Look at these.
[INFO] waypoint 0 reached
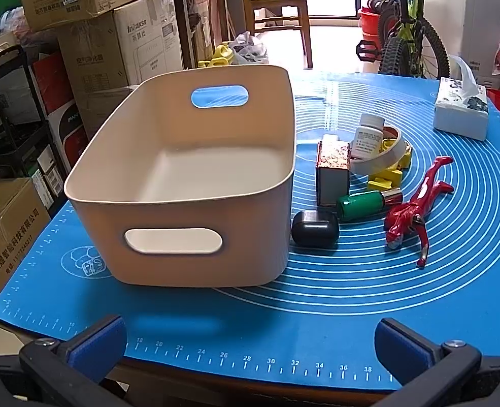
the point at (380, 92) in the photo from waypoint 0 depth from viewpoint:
26.7 inches.
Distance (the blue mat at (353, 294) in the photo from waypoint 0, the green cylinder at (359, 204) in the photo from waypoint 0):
4.2 inches.
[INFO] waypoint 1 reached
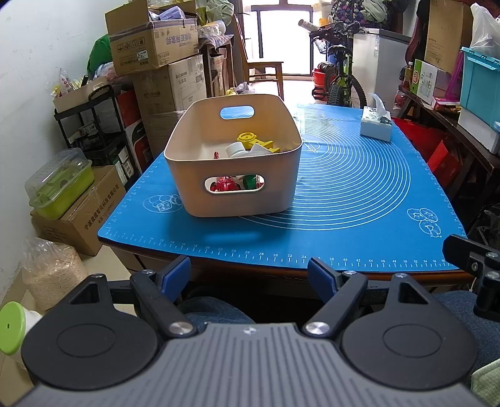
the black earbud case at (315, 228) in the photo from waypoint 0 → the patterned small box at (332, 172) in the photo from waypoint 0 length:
2.7 inches.
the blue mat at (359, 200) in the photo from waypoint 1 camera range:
15.1 inches.
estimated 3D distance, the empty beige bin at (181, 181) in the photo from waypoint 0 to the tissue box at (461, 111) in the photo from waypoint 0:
17.0 inches.
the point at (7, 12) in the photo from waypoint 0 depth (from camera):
40.3 inches.
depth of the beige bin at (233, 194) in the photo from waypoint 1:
12.9 inches.
